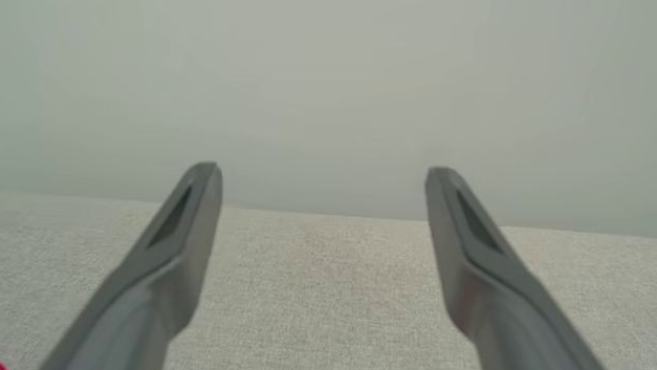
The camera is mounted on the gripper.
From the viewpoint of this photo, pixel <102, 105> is 59.4cm away.
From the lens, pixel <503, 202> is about 60.3cm away.
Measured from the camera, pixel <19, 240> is 40.7cm away.
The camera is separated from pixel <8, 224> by 42.8cm.
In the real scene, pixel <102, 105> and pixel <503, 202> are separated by 48.2cm, point to point.
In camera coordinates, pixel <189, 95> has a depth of 57.8cm.
